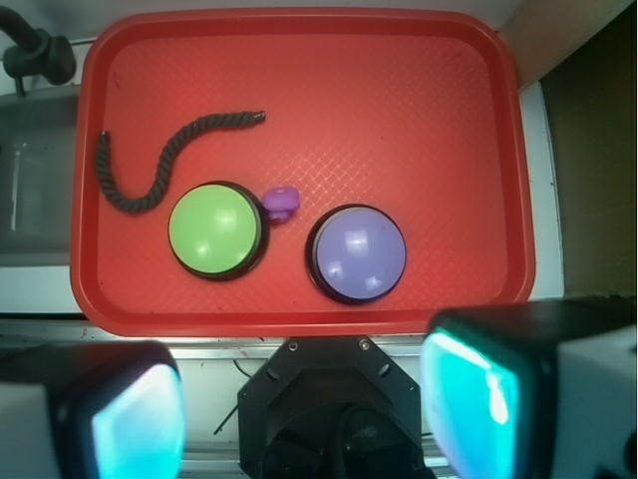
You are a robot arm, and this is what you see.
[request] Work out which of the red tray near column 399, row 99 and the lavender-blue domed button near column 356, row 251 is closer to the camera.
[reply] The lavender-blue domed button
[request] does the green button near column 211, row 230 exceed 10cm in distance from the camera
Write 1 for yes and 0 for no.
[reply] 1
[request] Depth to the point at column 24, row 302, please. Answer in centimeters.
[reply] Approximately 28.8cm
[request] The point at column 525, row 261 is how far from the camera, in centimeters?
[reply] Approximately 29.6cm
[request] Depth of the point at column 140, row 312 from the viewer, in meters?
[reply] Approximately 0.285m
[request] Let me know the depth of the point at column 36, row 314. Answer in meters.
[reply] Approximately 0.288m
